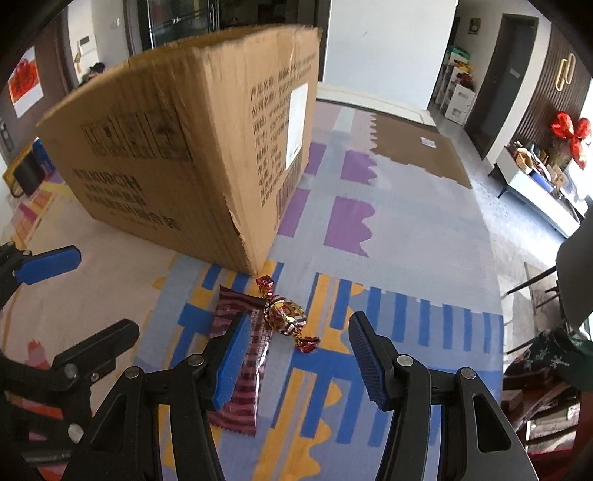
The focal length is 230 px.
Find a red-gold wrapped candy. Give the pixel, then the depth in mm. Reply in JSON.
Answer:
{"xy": [285, 315], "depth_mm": 131}

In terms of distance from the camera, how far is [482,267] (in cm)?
17.9

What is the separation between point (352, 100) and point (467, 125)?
3179 millimetres

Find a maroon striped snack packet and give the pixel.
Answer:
(245, 355)

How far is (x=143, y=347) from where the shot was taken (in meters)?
0.131

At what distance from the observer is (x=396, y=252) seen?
0.606ft

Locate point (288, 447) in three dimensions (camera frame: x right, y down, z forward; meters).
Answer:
(-0.007, 0.122, 0.106)

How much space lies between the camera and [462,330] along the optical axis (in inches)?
5.82

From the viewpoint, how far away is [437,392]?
0.061 metres

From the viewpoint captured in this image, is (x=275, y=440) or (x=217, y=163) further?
(x=275, y=440)

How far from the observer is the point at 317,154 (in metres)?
0.251

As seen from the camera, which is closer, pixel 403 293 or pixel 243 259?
pixel 243 259

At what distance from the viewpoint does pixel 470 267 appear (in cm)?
17.9

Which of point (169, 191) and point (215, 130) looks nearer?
point (215, 130)

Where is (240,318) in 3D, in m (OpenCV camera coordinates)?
(-0.029, 0.031, 0.107)

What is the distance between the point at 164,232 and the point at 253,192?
3.32 inches

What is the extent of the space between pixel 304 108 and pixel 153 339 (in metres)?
0.200

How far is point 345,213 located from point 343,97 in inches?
13.35

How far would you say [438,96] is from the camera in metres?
2.407
